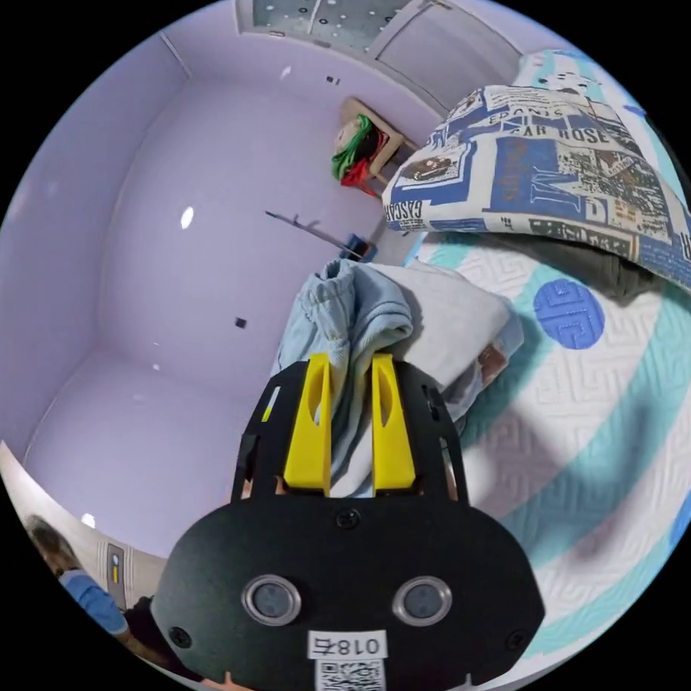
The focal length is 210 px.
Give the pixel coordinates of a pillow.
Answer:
[546,177]

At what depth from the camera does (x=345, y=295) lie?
112 mm

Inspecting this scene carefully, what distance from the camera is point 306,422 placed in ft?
0.252

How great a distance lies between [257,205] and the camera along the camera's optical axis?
1526 mm

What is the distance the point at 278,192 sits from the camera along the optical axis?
4.922ft

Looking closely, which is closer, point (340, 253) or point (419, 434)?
point (419, 434)

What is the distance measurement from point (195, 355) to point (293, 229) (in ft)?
5.745

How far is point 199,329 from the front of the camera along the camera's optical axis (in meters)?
1.989

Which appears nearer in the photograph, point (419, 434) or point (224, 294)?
point (419, 434)

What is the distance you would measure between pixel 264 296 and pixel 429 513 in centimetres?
219.3

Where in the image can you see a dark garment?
[591, 263]

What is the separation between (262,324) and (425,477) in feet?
7.608

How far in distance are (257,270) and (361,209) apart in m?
1.093

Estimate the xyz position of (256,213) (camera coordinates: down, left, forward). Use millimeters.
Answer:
(-1142, 772, 1559)

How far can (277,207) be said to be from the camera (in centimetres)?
157.1

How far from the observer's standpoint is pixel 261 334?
88.03 inches

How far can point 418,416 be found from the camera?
0.078m

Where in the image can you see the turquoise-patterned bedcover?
(591,410)

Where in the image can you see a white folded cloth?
[463,319]

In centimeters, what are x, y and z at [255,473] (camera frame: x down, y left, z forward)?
(4.1, 3.0, 5.9)

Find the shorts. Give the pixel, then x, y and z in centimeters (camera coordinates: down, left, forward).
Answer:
(343, 313), at (-1.7, 0.1, 11.2)
